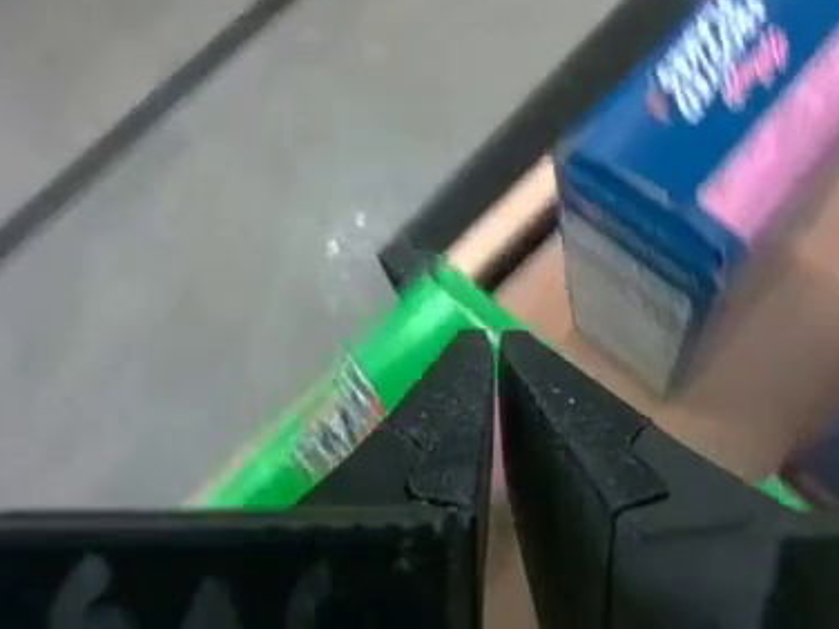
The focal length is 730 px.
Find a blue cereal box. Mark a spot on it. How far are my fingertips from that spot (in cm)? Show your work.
Where the fingertips would meet: at (494, 360), depth ≈ 11.0 cm
Blue cereal box: at (692, 157), depth ≈ 13.7 cm
Ahead = object depth − fingertip depth = 13.7 − 11.0 = 2.7 cm
Right of the fingertips ≈ 4.0 cm
Down from the fingertips ≈ -3.4 cm
Total distance = √(ahead² + right² + down²) = √(2.7² + 4.0² + (-3.4)²) = 5.9 cm
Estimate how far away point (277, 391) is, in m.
1.188
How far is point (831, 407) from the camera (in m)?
0.228
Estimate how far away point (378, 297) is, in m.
1.215
